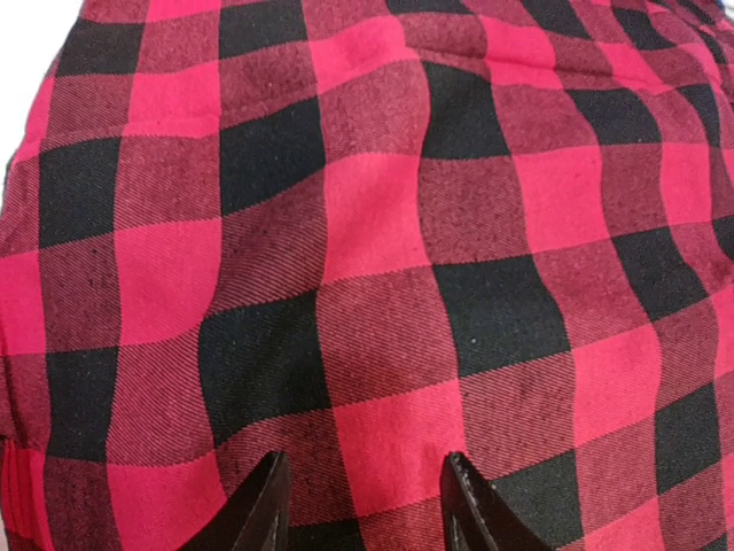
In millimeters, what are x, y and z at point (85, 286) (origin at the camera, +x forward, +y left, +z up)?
(114, 99, -6)

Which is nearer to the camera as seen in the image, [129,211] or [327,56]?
[129,211]

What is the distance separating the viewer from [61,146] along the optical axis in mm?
117

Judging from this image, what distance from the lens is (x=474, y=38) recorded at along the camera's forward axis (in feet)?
0.470

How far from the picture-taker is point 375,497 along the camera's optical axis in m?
0.110

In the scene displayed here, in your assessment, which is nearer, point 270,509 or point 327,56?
point 270,509

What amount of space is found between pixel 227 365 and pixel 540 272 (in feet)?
0.355

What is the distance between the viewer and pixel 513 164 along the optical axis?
138 mm

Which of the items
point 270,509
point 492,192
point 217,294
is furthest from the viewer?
point 492,192

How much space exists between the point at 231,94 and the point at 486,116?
0.104 metres

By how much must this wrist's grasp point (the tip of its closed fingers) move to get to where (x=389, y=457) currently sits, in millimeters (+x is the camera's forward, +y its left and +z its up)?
(21, -8, -6)

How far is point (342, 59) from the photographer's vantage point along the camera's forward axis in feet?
0.465

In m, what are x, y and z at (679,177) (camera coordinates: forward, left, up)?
(0.144, -0.154, 0.045)

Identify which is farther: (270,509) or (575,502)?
(575,502)

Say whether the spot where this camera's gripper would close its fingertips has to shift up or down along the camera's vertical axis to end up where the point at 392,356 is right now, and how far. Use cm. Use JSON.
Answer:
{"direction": "up", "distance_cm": 2.6}

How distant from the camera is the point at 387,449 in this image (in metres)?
0.114

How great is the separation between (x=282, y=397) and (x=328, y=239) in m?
0.050

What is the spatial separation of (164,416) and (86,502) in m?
0.053

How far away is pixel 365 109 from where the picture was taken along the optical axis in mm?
121

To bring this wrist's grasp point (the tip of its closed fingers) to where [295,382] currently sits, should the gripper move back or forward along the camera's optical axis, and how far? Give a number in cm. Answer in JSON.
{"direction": "forward", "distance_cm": 2.1}

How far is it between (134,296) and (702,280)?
22.9cm

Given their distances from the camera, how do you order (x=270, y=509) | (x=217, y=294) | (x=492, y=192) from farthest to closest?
(x=492, y=192) → (x=217, y=294) → (x=270, y=509)

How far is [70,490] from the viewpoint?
0.304 ft

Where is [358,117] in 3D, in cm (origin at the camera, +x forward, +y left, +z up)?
(12.0, 0.2, 4.9)

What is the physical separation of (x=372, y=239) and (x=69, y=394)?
0.121m

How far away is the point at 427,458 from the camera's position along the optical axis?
114 millimetres

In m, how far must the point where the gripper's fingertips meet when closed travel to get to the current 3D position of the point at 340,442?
0.022
